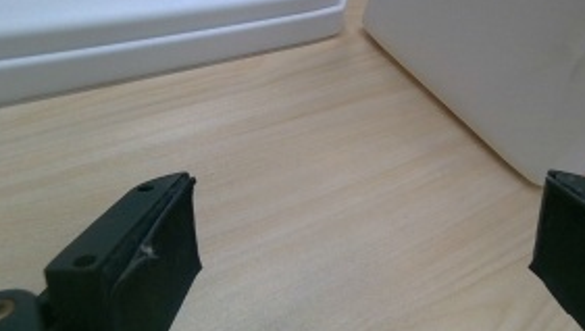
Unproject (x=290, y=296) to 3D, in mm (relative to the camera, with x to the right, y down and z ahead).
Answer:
(-1, 50, 173)

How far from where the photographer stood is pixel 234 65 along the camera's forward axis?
0.844 ft

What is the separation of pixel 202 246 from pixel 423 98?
16.5 cm

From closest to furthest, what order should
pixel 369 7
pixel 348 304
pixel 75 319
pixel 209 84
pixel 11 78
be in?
1. pixel 75 319
2. pixel 348 304
3. pixel 11 78
4. pixel 209 84
5. pixel 369 7

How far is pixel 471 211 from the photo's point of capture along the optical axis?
220 millimetres

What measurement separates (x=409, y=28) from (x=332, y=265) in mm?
158

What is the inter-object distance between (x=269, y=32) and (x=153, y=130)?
9.3cm

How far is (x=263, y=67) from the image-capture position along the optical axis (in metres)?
0.26

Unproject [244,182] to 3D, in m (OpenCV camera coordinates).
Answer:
(-0.021, 0.008, 0.205)

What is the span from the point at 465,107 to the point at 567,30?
7.0cm

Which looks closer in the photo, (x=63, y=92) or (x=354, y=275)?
(x=354, y=275)

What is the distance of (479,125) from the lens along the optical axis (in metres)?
0.25

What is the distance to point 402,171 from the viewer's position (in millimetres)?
229

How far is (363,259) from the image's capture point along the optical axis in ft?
0.62

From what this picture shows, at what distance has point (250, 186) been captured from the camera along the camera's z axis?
20.5 centimetres

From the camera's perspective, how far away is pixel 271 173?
0.21 metres

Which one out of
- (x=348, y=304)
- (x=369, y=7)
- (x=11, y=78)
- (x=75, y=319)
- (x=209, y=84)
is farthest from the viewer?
(x=369, y=7)

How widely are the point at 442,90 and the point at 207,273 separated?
0.17 meters

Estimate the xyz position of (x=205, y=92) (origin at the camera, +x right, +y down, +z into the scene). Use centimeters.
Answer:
(-4.5, -3.8, 23.8)

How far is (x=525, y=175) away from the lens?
0.771 feet

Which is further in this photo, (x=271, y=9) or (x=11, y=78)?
(x=271, y=9)

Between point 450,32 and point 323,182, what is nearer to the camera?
point 323,182

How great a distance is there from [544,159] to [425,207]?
0.227 ft
